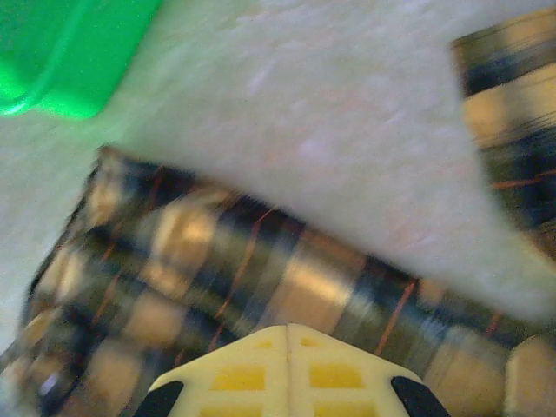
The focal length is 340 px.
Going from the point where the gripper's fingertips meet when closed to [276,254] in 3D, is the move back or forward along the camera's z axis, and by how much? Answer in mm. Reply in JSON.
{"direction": "forward", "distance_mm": 202}

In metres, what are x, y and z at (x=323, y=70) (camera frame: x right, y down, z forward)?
(0.043, -0.137, 0.334)

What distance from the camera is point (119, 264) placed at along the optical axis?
13.95 inches

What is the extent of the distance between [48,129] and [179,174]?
242 mm

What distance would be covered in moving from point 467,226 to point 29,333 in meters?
0.452

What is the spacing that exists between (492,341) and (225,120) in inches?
12.05

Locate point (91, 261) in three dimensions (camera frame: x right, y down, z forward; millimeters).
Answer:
(-205, 57, 364)

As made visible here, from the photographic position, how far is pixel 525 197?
0.257 metres

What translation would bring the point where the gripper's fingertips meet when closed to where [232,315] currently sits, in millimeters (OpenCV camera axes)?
(-46, 61, 215)

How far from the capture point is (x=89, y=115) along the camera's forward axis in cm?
40.9

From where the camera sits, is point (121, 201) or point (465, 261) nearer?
point (465, 261)

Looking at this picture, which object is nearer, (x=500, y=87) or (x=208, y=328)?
(x=500, y=87)

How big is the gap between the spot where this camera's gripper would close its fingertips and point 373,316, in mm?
197

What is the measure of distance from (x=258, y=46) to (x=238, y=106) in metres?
0.070

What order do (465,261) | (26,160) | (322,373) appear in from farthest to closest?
(26,160) > (465,261) > (322,373)

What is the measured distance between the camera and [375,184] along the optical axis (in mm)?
298

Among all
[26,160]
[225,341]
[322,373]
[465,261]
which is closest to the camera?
[322,373]

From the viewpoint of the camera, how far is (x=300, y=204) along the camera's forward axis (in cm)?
31.6

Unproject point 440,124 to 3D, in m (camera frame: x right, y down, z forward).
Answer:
(0.138, -0.073, 0.290)

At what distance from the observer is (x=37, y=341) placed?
0.360m

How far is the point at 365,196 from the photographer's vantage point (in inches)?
11.78

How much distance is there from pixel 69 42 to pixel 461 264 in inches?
15.79

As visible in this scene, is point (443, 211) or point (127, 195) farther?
point (127, 195)

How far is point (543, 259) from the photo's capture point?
250 mm

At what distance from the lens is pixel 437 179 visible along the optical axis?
283 mm

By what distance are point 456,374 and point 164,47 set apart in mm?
444

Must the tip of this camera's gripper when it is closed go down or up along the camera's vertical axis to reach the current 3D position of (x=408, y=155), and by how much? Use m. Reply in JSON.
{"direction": "up", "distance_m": 0.083}
